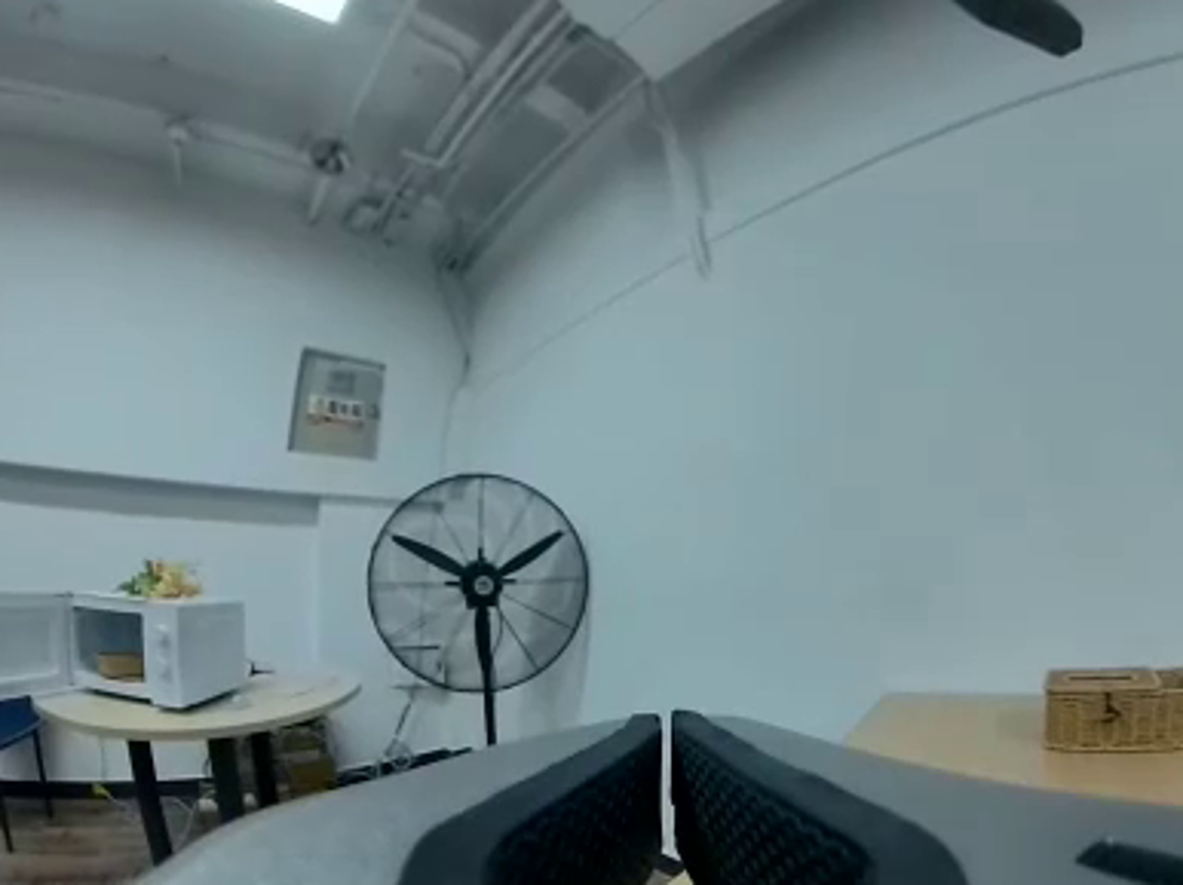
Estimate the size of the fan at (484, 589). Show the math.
Actual size ≈ 75.4 cm
Opposite edges: (396, 509), (557, 656)
Size in the image = √((557 − 396)² + (656 − 509)²) = 218 px
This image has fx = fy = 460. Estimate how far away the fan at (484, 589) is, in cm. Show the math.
Depth = focal length × actual size / size in the image = 460 × 75.4 / 218 = 159.1 cm
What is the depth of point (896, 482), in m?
0.973
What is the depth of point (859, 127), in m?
1.064
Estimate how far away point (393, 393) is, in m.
2.304
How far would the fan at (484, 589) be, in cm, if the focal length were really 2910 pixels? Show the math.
Depth = focal length × actual size / size in the image = 2910 × 75.4 / 218 = 1006.5 cm
